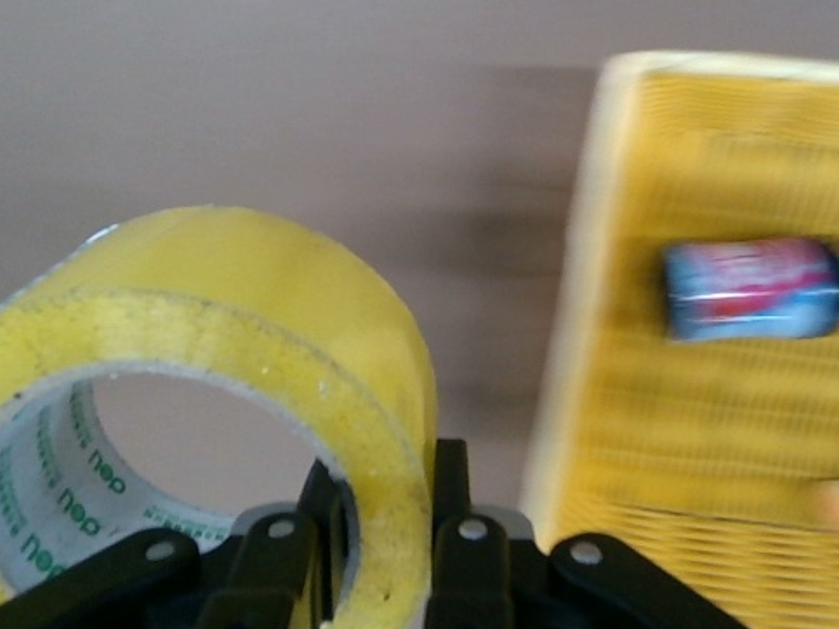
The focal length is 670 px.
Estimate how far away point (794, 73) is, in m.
0.252
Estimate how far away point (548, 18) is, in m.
0.313
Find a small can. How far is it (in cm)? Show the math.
Location: (753, 287)
Endpoints: (758, 241), (761, 338)
Span in the image = sqrt((761 - 758)**2 + (338 - 241)**2) = 97 px
True span ~ 4.4 cm
Depth = focal length * true span / span in the image = 670 * 4.4 / 97 = 30.4 cm
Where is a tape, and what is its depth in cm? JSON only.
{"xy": [230, 320], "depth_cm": 10.9}
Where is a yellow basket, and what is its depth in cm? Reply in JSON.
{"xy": [612, 336], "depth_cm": 34.8}
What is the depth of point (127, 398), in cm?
37.5
